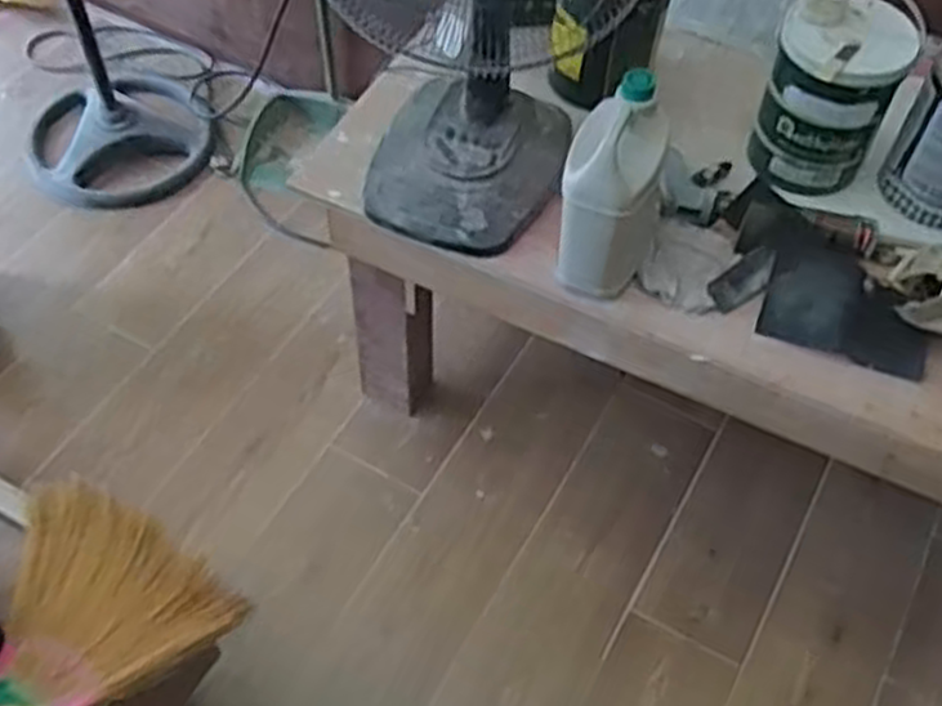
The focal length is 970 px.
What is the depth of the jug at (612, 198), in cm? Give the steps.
Endpoints: (628, 71), (599, 299)
Real size ~ 28.4 cm
Size in pixels = sqrt((628 - 599)**2 + (299 - 71)**2) = 230 px
Distance from the camera = focal length * real size / size in pixels = 970 * 28.4 / 230 = 119.8 cm
